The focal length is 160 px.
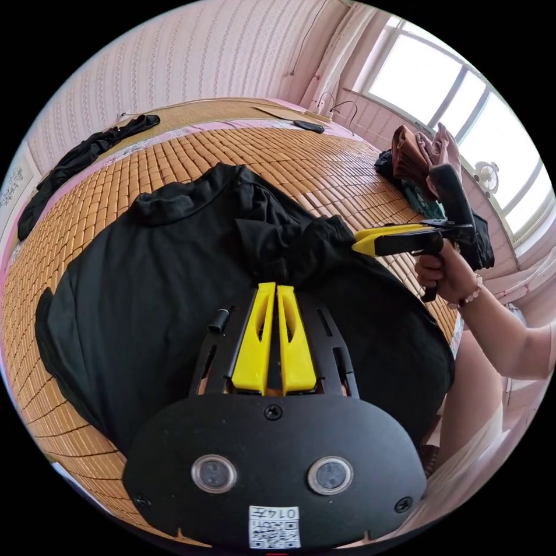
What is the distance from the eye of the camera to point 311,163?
37.6 cm

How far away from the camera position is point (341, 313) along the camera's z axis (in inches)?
7.84

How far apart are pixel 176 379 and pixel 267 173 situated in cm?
37.5

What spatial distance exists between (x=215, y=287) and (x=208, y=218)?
110 millimetres

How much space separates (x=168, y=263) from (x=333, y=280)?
21.9cm

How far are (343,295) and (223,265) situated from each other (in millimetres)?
162

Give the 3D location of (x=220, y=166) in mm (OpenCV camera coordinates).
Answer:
(-110, -213, 260)

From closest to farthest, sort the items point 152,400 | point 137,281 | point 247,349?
point 247,349
point 152,400
point 137,281

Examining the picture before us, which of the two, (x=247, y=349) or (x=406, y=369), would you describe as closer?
(x=247, y=349)

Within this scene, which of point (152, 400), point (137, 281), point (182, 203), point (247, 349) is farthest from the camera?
point (182, 203)

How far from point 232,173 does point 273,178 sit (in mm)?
85

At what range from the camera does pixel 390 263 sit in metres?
0.266

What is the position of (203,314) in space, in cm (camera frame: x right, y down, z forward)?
(-7.9, 3.8, 16.0)

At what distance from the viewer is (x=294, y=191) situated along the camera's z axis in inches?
11.60

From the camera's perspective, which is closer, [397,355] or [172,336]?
[172,336]

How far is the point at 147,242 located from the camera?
0.590ft

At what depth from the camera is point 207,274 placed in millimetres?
182

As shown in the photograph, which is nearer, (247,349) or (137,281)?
(247,349)

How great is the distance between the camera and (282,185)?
0.297 metres

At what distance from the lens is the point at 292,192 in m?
0.293

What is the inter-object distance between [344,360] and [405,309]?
0.797ft

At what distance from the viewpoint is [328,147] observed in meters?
0.498

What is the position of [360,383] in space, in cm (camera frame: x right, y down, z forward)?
(10.0, 12.7, 15.8)
